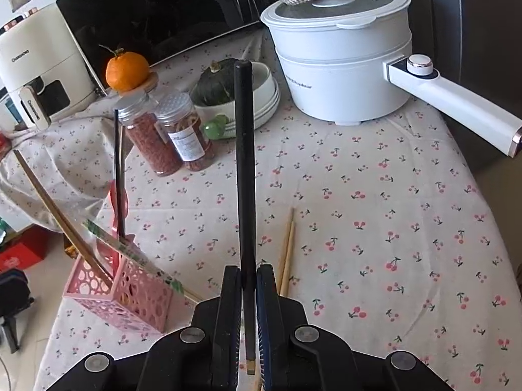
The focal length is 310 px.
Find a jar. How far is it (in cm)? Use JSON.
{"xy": [176, 113], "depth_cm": 42.2}
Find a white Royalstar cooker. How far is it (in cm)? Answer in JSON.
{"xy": [350, 68], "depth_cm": 37.4}
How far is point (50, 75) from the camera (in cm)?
57.5
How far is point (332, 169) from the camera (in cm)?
41.4
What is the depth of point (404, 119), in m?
0.433
